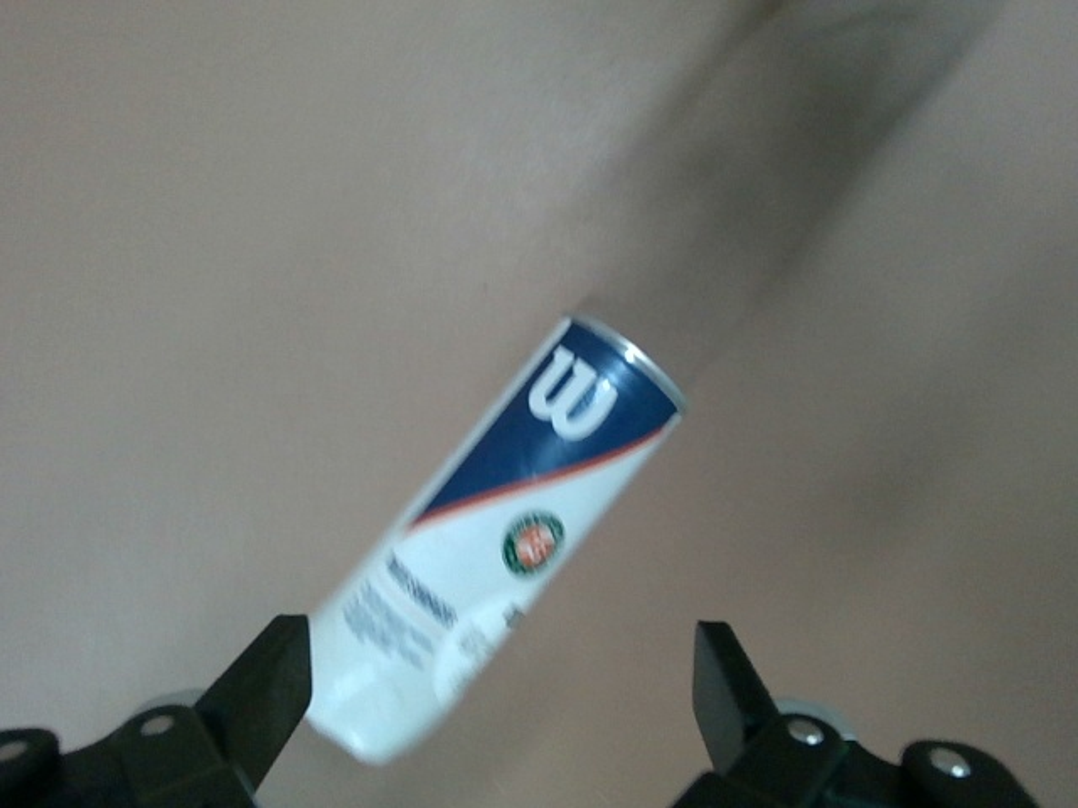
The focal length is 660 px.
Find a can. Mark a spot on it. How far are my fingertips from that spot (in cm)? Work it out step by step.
Where the fingertips would meet: pixel (503, 657), depth ≈ 16.4 cm
Can: pixel (440, 593), depth ≈ 27.3 cm
Ahead = object depth - fingertip depth = 27.3 - 16.4 = 10.9 cm
Right of the fingertips ≈ -3.3 cm
Down from the fingertips ≈ 1.4 cm
Straight-line distance = sqrt(ahead^2 + right^2 + down^2) = sqrt(10.9^2 + (-3.3)^2 + 1.4^2) = 11.5 cm
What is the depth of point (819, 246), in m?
0.371
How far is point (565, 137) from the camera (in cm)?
34.6
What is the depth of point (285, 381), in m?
0.328
